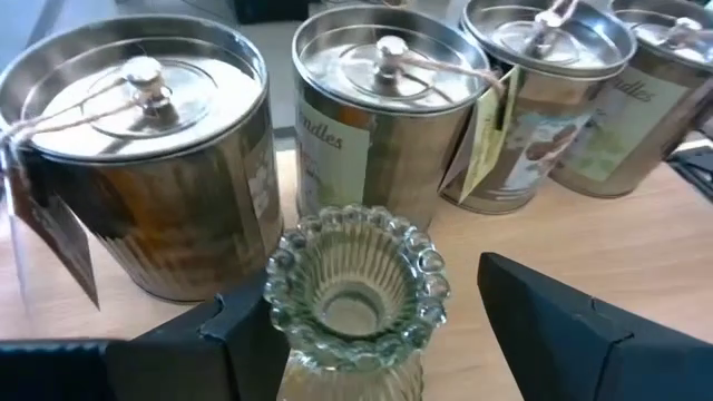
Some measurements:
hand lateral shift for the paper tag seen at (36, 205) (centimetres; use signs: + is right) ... -9.4
